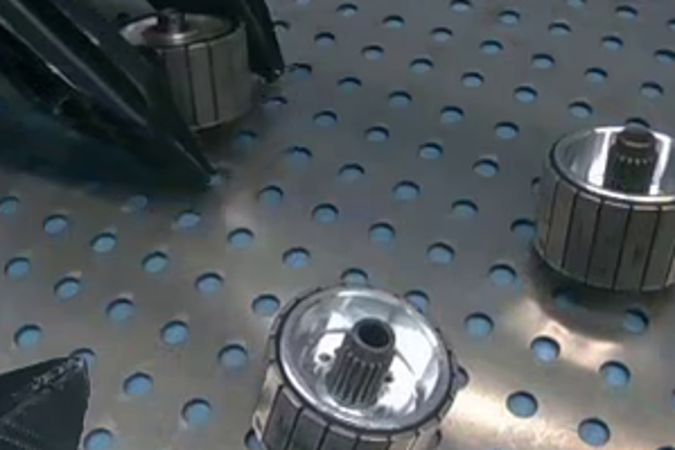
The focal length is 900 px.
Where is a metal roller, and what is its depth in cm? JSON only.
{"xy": [626, 193], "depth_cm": 20.5}
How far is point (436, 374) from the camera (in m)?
0.182
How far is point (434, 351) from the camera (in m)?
0.185
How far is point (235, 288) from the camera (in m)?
0.225
